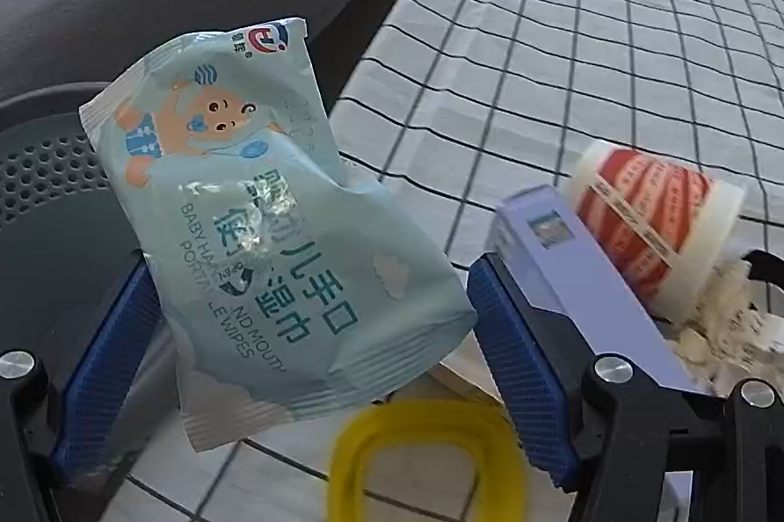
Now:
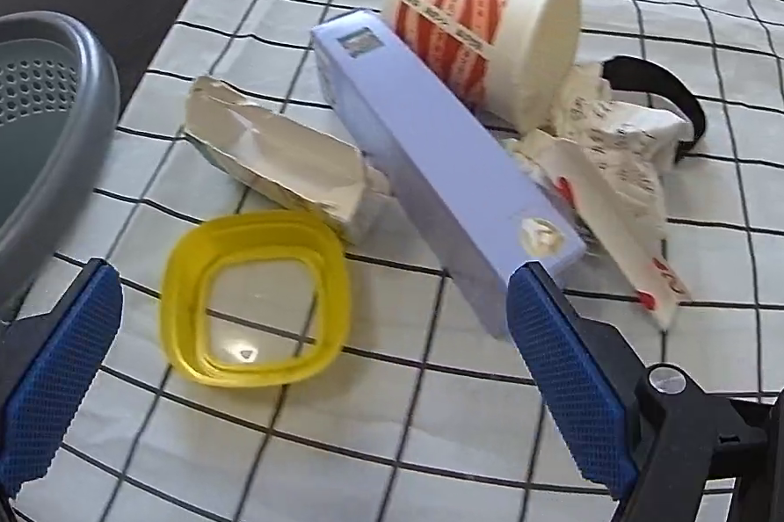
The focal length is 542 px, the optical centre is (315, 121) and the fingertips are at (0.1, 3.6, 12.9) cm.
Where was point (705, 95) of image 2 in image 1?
out of view
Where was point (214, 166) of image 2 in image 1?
[375, 334]
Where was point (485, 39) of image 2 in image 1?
[672, 246]
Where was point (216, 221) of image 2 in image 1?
[389, 405]
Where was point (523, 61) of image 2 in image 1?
[705, 276]
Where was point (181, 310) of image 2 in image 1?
[343, 491]
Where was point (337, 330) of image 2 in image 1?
[509, 519]
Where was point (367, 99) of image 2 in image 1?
[555, 292]
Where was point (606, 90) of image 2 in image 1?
[748, 292]
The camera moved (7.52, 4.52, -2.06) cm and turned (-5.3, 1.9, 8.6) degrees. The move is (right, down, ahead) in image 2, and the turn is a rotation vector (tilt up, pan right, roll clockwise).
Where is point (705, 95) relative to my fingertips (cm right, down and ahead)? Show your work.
Same point in image 1: out of view, so can't triangulate
Depth by eye: about 23.1 cm
Right of the camera: about 20.6 cm
Down from the camera: about -1.4 cm
From the fingertips = (right, down, depth) - fingertips = (20.6, -1.4, 23.1) - (0.1, 3.6, 12.9) = (20.5, -5.0, 10.2) cm
Between the fingers? no
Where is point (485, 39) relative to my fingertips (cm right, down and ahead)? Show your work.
Same point in image 1: (672, 246)
Lens distortion: too large to triangulate
Depth by eye: about 20.8 cm
Right of the camera: about 6.8 cm
Down from the camera: about -3.3 cm
From the fingertips = (right, down, depth) - fingertips = (6.8, -3.3, 20.8) - (0.1, 3.6, 12.9) = (6.7, -6.9, 7.9) cm
Between the fingers? no
